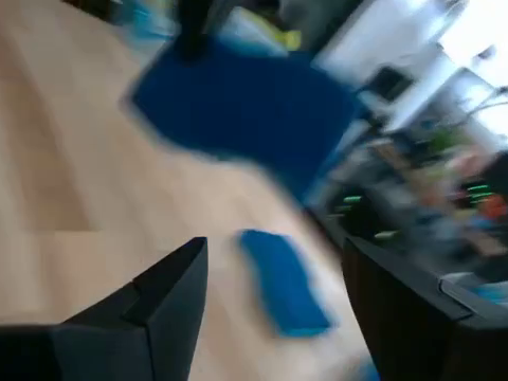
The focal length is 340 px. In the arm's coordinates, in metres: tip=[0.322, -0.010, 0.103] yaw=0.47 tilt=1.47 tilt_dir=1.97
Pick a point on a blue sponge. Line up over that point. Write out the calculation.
Blue sponge: at (296, 313)
Spot straight below the gripper: below the picture
Error right in the picture ≈ 0.111 m
Error up in the picture ≈ 0.112 m
Picture right, in the arm's axes = (cos(yaw), sin(yaw)) = (cos(0.47), sin(0.47)) = (0.892, 0.453)
Picture up, in the arm's axes = (-sin(yaw), cos(yaw)) = (-0.453, 0.892)
Move = error right × picture right + error up × picture up = 0.111 × (0.892, 0.453) + 0.112 × (-0.453, 0.892) = (0.048, 0.150) m
New position = tip + move = (0.322, -0.010) + (0.048, 0.150) = (0.370, 0.140) m
Length of the move = √(0.048² + 0.150²) = 0.157 m
Lined up to begin with (within 0.02 m)? 0.157 ≥ 0.02, so no
